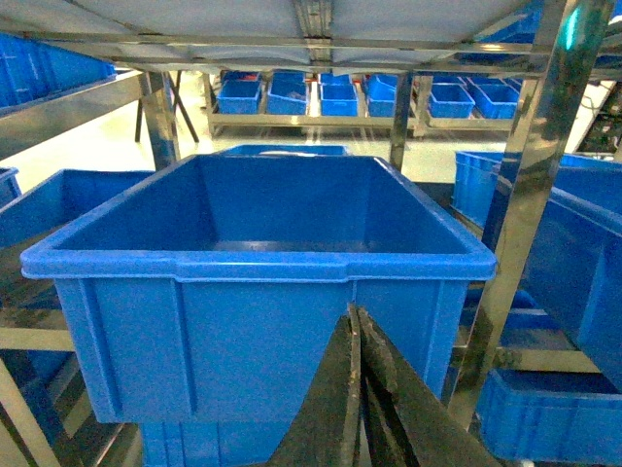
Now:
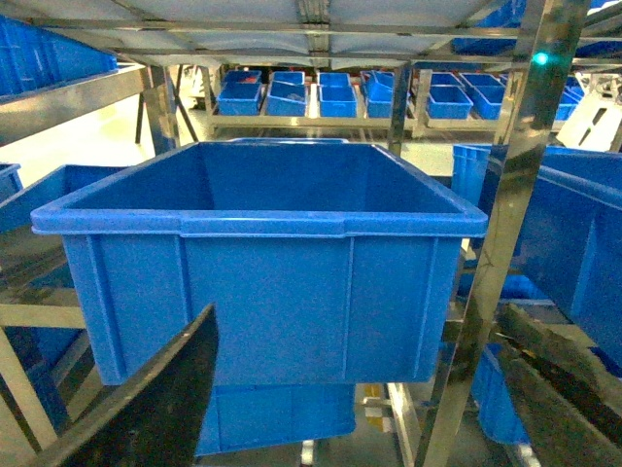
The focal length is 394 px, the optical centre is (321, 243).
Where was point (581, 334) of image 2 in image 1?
[587, 360]
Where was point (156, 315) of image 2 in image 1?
[152, 355]
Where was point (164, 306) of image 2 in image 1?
[160, 347]
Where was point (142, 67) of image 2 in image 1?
[140, 73]
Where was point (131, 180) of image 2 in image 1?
[127, 205]
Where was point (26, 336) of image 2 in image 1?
[21, 356]
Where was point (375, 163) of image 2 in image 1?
[377, 180]
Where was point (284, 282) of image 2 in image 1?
[284, 323]
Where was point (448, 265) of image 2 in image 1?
[453, 309]
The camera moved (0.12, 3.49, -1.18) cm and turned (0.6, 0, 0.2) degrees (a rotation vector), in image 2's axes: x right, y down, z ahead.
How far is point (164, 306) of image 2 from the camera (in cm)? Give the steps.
Match in image 1: (160, 347)
Lens distortion: small
Without the rotation = (160, 347) rotated by (-0.6, 0, -0.2) degrees = (160, 352)
Parallax in y = 352 - 306 = 46 px
Pixels from centre = 352 - 243 = 109 px
Depth = (focal length * move down - pixels from centre * move ahead) / parallax = (394 * 3.49 - 109 * (-1.18)) / 46 = (1375.06 - (-128.62)) / 46 = 1503.68 / 46 = 32.7 cm
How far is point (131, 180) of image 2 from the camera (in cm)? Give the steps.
Match in image 1: (127, 205)
Lens distortion: small
Without the rotation = (127, 205) rotated by (-0.6, 0, -0.2) degrees = (127, 210)
Parallax in y = 210 - 180 = 30 px
Pixels from centre = 210 - 243 = -33 px
Depth = (focal length * move down - pixels from centre * move ahead) / parallax = (394 * 3.49 - (-33) * (-1.18)) / 30 = (1375.06 - 38.94) / 30 = 1336.12 / 30 = 44.5 cm
